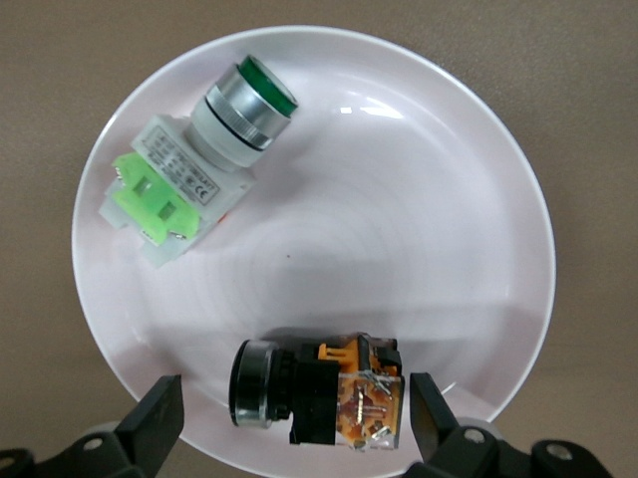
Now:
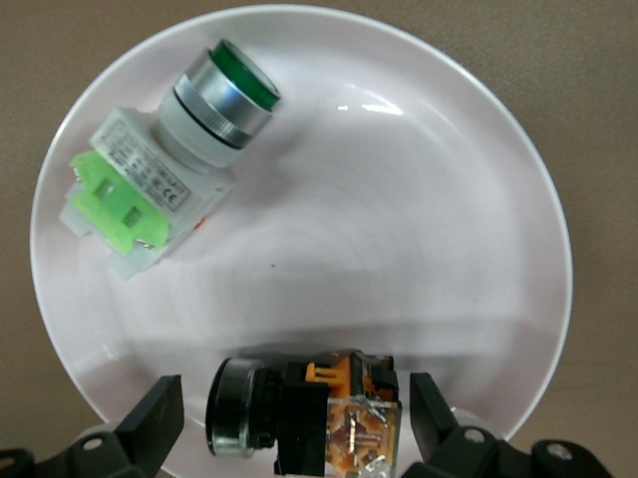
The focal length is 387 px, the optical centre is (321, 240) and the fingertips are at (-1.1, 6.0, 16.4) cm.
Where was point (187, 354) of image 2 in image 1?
[209, 337]
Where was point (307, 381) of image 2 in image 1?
[319, 359]
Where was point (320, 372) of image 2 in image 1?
[331, 352]
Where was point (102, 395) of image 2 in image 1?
[132, 375]
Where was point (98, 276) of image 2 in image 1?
[129, 265]
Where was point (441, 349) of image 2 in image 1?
[440, 332]
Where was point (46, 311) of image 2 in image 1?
[84, 296]
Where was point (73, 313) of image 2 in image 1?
[107, 298]
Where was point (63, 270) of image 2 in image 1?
[100, 259]
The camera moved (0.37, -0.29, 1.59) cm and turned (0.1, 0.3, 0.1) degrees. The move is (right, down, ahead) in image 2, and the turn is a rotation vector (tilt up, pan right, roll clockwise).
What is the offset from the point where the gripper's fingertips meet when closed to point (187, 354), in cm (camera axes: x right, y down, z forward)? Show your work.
Same point in image 1: (209, 337)
Lens distortion: small
Without the rotation = (209, 337) rotated by (-0.1, -0.3, -0.1) degrees = (207, 338)
Shift in x = 207 - 187 = 20 px
Pixels from centre = 207 - 321 = -114 px
Depth = (focal length · move right - pixels from centre · move ahead) / shift = (387 · 0.37 - (-114) · 1.59) / 20 = (143.19 - (-181.26)) / 20 = 324.45 / 20 = 16.2 cm
Right of the camera = (x - centre x) · depth / focal length = (187 - 321) · 16.2 / 387 = -5.6 cm
Down from the camera = (y - centre y) · depth / focal length = (354 - 240) · 16.2 / 387 = 4.8 cm
From the fingertips = (right, down, depth) - fingertips = (-5.6, 4.8, 16.2) - (-1.1, 6.0, 16.4) = (-4.5, -1.2, -0.2) cm
Between the fingers? maybe
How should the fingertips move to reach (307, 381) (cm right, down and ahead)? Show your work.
Same point in image 1: (319, 359)
Lens distortion: small
Without the rotation = (319, 359) rotated by (-0.1, -0.3, -0.1) degrees = (317, 360)
Shift in y = 360 - 381 = -21 px
Pixels from centre = 360 - 240 = 120 px
Depth = (focal length · move down - pixels from centre · move ahead) / shift = (387 · (-0.29) - 120 · 1.59) / (-21) = (-112.23 - 190.8) / (-21) = -303.03 / (-21) = 14.4 cm
Right of the camera = (x - centre x) · depth / focal length = (307 - 321) · 14.4 / 387 = -0.5 cm
Down from the camera = (y - centre y) · depth / focal length = (381 - 240) · 14.4 / 387 = 5.2 cm
From the fingertips = (right, down, depth) - fingertips = (-0.5, 5.2, 14.4) - (-1.1, 6.0, 16.4) = (0.6, -0.8, -2.0) cm
Between the fingers? yes
